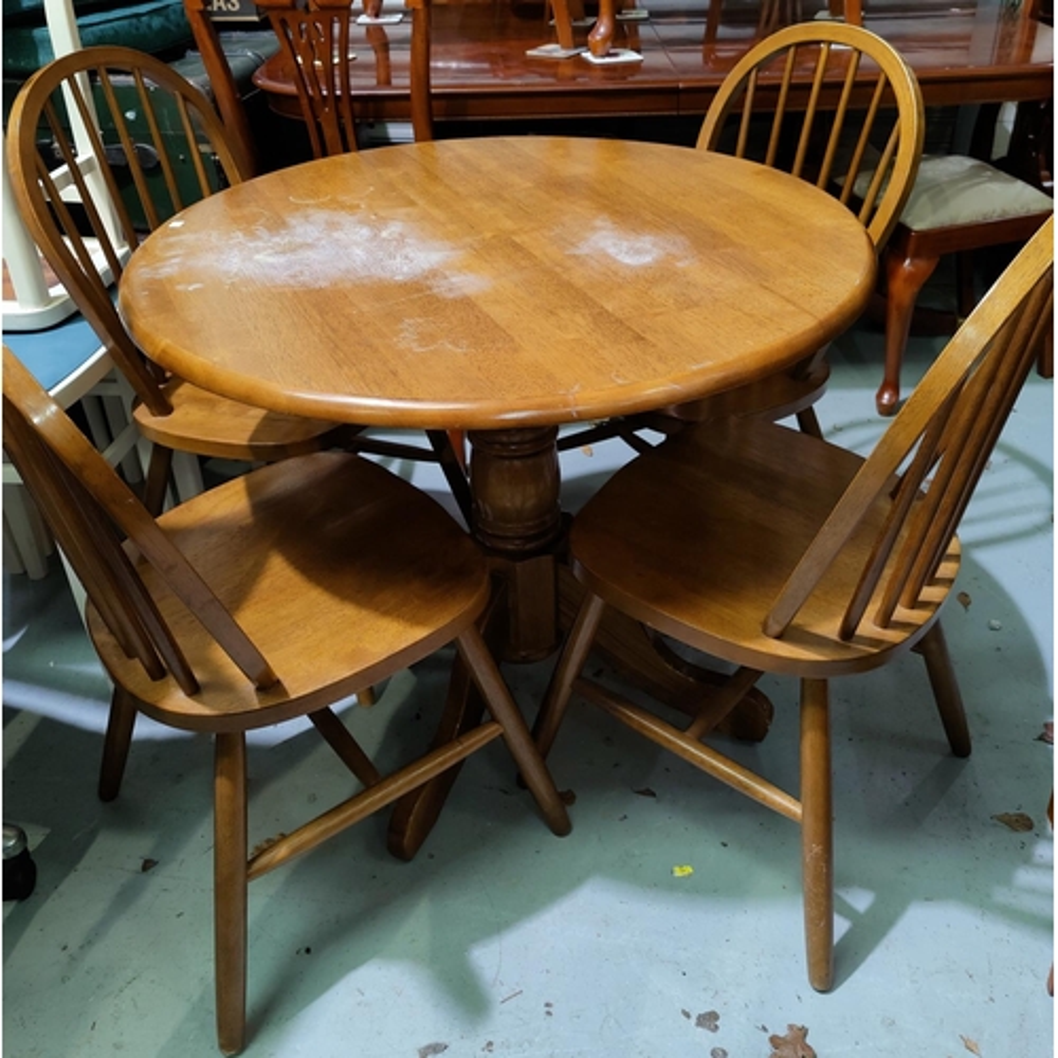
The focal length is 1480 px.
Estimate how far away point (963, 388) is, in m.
1.51
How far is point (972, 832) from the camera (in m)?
1.98
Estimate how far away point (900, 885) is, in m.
1.92
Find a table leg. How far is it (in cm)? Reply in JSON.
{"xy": [515, 597], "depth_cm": 211.2}
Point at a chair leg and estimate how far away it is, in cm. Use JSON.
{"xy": [817, 832], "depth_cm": 175.5}
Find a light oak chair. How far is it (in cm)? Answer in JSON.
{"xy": [119, 210], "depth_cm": 225.6}
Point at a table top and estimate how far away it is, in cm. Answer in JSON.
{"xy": [500, 284], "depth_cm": 177.4}
